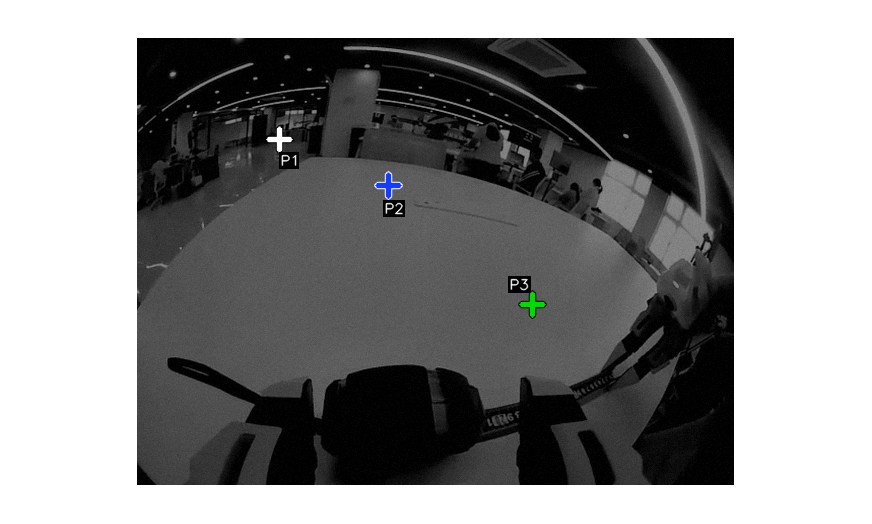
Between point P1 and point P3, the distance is 684.5 cm.
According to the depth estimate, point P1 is 410.3 cm from the camera.
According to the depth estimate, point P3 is 26.9 cm from the camera.
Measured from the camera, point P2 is 54.3 cm away.
